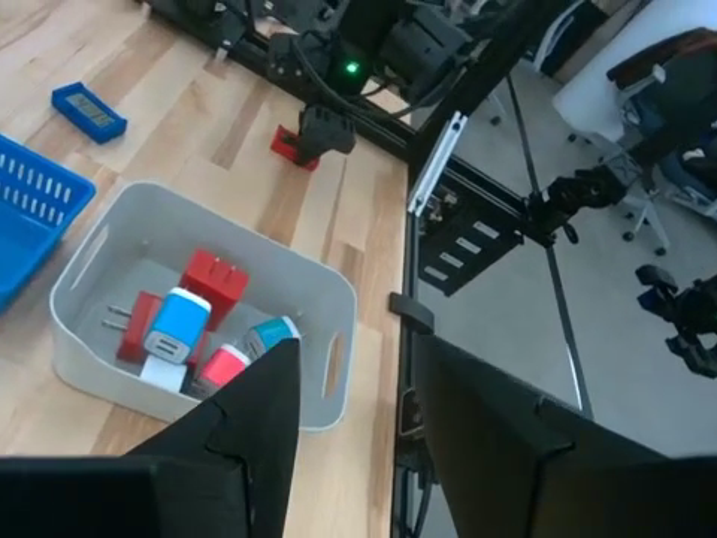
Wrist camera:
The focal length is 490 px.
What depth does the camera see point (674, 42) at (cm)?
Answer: Approx. 375.2 centimeters.
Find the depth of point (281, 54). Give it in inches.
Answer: Approx. 19.6 inches.
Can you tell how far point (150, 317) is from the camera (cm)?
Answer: Approx. 33.8 centimeters.
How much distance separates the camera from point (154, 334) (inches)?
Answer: Approx. 12.1 inches.
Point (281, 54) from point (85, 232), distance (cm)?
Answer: Approx. 26.7 centimeters.
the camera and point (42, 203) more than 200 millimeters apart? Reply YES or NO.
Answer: YES.
